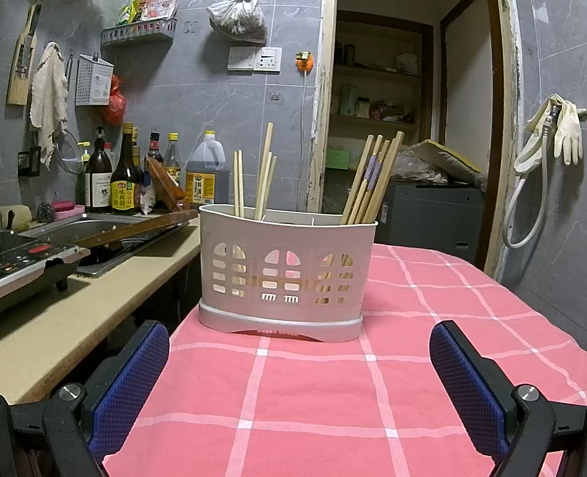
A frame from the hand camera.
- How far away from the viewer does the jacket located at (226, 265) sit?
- I can't see the jacket here.
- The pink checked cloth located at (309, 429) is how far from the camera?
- 20.4 centimetres
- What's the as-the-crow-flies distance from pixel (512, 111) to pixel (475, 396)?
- 125.9 centimetres
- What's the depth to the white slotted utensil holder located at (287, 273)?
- 31.8 centimetres
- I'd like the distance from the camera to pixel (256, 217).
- 36.5 centimetres
